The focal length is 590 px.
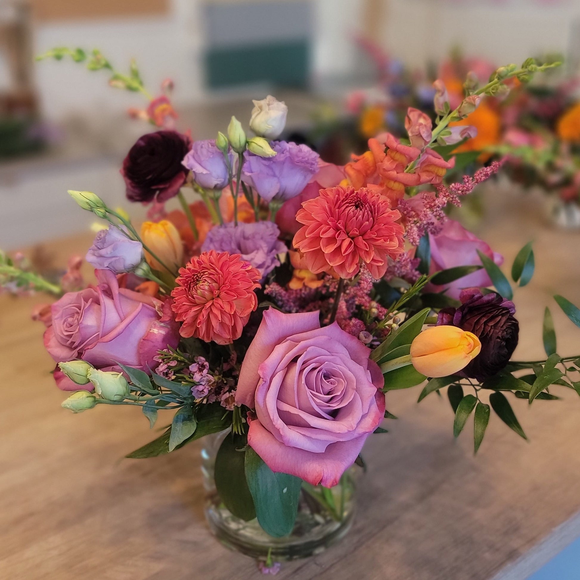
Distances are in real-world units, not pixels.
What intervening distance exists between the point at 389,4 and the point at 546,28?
102cm

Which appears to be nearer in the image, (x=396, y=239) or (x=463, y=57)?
(x=396, y=239)

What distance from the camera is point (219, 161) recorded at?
52 centimetres

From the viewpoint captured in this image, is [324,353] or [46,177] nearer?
[324,353]

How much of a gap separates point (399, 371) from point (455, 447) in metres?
0.31

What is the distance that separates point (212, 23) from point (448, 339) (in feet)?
9.50

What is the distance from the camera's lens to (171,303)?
504mm

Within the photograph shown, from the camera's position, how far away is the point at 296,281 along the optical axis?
53 cm

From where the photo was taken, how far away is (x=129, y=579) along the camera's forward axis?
0.58 m

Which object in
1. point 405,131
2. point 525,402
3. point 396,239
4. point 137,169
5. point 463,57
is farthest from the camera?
point 463,57

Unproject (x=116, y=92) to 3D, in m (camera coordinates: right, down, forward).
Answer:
(-0.85, -0.96, 2.86)

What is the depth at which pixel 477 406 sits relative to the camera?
506mm

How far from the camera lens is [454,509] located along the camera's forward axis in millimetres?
656

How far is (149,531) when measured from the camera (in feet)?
2.09

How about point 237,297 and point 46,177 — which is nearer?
point 237,297

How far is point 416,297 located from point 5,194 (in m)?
2.19

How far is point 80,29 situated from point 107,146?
0.53m

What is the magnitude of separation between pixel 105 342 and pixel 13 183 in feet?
7.03

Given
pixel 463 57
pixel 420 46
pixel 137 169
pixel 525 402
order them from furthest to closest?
pixel 420 46 → pixel 463 57 → pixel 525 402 → pixel 137 169

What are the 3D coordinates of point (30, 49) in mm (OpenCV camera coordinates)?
(-1111, -1031, 2512)

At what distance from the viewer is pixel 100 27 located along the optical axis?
2652 millimetres

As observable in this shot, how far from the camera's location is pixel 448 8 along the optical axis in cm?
333

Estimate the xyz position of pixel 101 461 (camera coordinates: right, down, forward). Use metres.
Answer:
(-0.24, 0.22, 0.73)
